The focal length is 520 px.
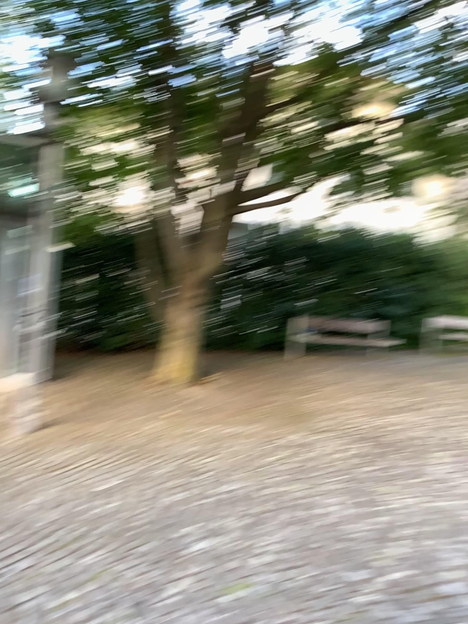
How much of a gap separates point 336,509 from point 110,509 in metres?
1.32

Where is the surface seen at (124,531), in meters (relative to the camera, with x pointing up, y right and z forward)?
(-1.20, -0.57, 2.73)

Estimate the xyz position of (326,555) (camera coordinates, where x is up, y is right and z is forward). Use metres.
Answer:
(-1.21, 0.45, 2.49)

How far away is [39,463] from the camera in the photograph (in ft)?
12.6

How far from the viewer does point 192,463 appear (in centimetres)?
388

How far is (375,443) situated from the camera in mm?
4371

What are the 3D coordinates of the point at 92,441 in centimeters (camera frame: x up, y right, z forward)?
(-115, -119, 438)

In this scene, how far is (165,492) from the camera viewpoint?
10.8ft

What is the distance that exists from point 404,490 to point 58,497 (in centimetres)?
219

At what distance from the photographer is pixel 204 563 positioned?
242cm

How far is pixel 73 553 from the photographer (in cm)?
249

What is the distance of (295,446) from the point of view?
4336 millimetres

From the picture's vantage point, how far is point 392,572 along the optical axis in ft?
7.69

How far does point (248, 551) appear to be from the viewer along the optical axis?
2.54 m
